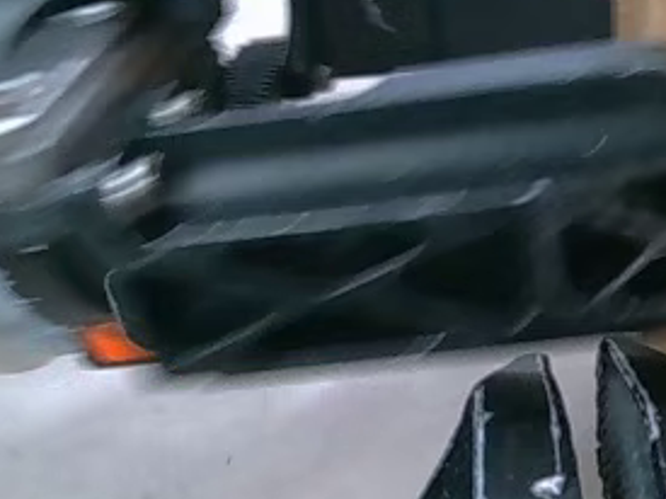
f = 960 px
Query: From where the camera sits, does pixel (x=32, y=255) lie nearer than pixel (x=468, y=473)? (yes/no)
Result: No.
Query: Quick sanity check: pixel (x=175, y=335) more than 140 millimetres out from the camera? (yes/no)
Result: No.
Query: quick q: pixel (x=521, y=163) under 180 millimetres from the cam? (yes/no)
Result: Yes.
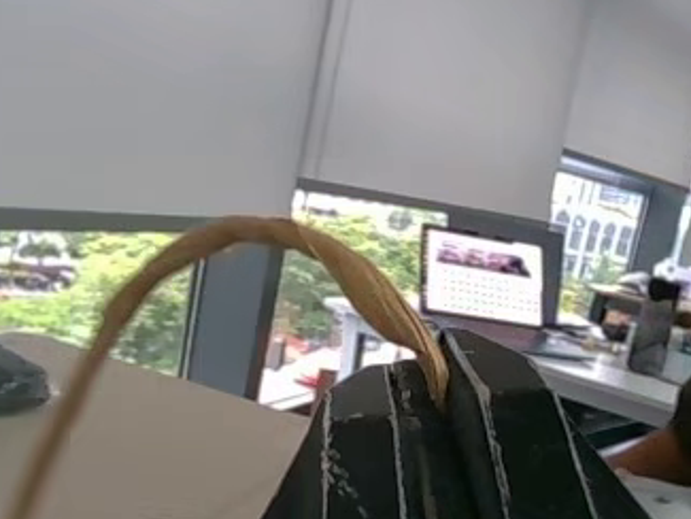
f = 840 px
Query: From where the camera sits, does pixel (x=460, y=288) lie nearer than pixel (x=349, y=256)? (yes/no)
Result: No.
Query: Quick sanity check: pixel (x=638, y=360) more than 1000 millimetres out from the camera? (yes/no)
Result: Yes.
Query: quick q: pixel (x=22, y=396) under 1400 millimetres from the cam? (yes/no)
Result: Yes.
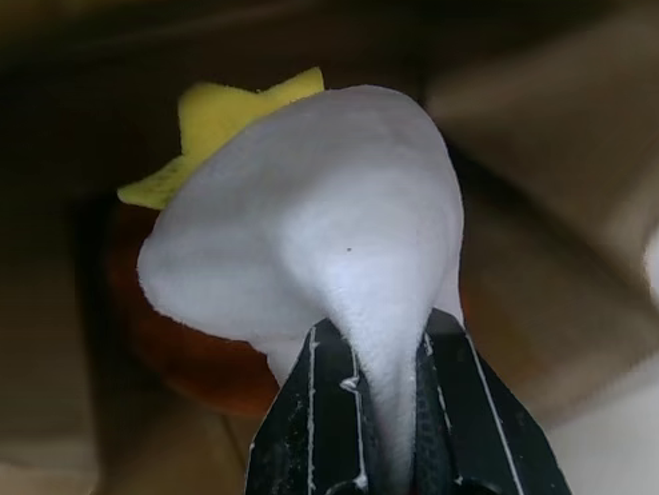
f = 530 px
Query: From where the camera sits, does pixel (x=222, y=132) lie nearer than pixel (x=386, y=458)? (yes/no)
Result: No.
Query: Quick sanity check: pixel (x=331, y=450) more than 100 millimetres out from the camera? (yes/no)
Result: No.
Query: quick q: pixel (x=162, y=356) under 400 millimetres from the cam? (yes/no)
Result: Yes.
